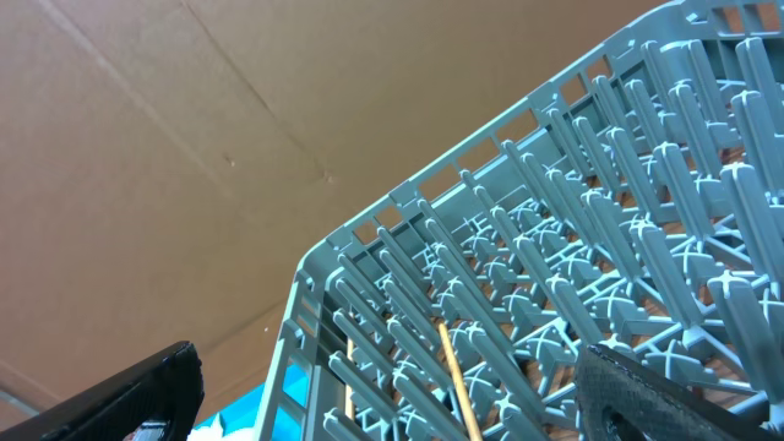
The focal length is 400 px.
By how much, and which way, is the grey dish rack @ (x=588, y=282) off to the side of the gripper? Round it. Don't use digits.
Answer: sixteen centimetres right
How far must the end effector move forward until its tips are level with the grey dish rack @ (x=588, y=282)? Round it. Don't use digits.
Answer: nineteen centimetres
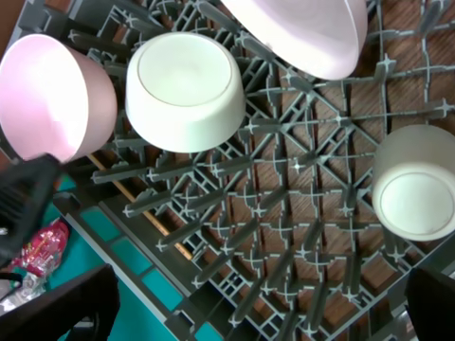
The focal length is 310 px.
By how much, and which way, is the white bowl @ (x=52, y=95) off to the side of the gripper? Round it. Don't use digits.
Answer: twenty centimetres left
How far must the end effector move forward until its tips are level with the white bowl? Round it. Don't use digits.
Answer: twenty-two centimetres
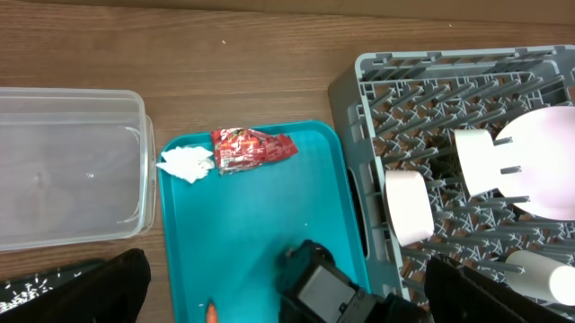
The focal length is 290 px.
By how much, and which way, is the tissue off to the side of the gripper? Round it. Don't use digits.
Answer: sixteen centimetres left
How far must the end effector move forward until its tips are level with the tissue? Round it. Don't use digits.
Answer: thirty-three centimetres
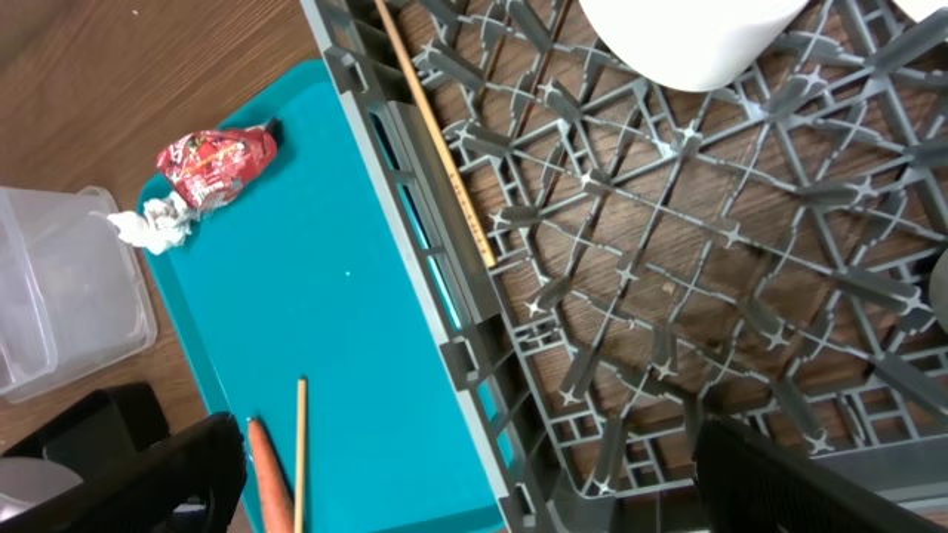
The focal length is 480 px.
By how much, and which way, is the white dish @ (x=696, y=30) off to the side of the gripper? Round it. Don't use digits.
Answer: ten centimetres right
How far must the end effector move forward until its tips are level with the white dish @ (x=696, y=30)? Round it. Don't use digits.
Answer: seventeen centimetres
